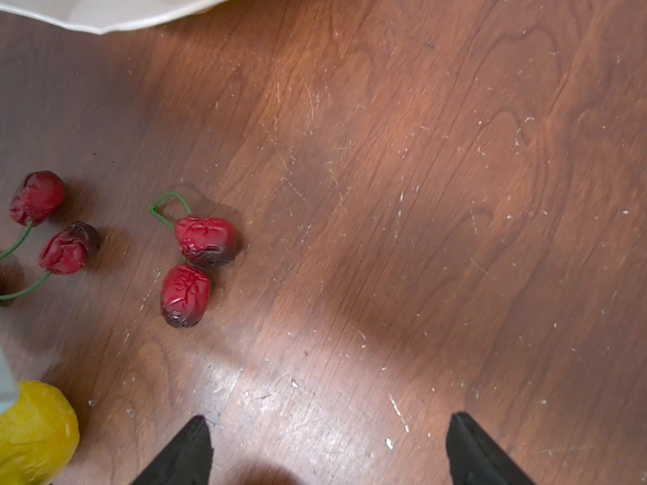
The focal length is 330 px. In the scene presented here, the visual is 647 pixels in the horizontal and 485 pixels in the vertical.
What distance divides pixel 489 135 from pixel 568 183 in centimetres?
4.6

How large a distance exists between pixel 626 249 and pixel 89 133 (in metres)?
0.31

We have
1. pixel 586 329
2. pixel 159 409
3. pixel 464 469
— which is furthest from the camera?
pixel 159 409

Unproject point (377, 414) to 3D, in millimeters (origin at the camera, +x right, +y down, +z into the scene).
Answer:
(29, 86, 173)

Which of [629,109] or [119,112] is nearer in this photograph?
[629,109]

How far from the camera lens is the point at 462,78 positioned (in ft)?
0.58

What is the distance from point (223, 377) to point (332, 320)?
69 millimetres

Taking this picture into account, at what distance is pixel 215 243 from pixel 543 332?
17.3cm

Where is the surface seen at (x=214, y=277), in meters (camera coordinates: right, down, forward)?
(-0.063, 0.019, 0.190)

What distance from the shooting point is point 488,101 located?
0.17 m

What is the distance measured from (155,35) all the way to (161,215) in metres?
0.10

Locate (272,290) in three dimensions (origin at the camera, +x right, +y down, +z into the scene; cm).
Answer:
(-2.9, 2.6, 18.5)

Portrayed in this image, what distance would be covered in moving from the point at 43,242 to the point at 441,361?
24.6 cm

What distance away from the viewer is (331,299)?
0.18 m

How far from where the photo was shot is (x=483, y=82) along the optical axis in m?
0.18

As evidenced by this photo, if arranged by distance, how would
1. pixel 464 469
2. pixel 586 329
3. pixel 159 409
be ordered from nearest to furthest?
pixel 464 469, pixel 586 329, pixel 159 409

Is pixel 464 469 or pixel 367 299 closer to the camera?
pixel 464 469

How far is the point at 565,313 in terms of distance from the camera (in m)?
0.16

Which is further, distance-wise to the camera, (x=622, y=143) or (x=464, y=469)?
(x=622, y=143)

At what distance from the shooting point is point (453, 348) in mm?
169

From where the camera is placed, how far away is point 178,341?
19.0 cm

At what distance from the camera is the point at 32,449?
16.2 centimetres

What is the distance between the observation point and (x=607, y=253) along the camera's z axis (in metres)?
0.16
